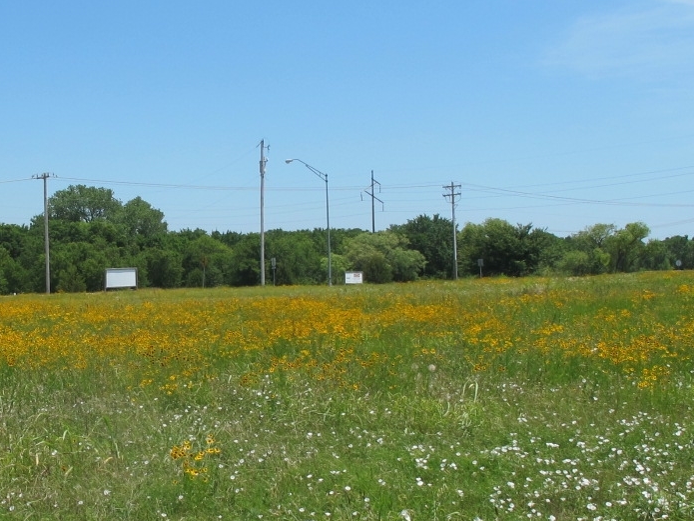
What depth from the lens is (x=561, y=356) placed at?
12797 millimetres

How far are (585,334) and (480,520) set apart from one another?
8.57m

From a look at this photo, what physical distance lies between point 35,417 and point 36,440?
3.29 ft

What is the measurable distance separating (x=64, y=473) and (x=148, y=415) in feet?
7.13

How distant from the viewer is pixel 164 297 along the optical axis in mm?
42506

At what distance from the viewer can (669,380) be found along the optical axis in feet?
36.6

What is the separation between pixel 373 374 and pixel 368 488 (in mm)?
4373

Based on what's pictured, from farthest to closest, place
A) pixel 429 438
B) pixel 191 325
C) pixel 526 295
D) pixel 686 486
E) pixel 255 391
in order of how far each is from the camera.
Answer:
pixel 526 295 → pixel 191 325 → pixel 255 391 → pixel 429 438 → pixel 686 486

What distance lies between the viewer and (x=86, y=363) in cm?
1279

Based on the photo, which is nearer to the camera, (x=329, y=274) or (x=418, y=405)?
(x=418, y=405)

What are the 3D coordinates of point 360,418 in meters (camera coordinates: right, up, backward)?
(0.12, -1.70, -9.73)

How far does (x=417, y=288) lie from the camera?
40.2m

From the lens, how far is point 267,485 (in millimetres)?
7580

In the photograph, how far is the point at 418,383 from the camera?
1136 centimetres

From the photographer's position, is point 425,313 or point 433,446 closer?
point 433,446

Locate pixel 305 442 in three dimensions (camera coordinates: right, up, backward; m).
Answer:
(-0.43, -1.81, -8.90)

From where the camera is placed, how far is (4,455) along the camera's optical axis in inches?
316

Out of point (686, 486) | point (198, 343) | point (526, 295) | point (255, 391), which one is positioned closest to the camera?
point (686, 486)

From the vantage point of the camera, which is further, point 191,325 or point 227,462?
point 191,325

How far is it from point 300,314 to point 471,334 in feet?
18.0

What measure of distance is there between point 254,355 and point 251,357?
0.15 m

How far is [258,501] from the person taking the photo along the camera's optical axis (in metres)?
7.26

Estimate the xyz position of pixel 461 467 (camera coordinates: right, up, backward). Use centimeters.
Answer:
(95, -180, -803)
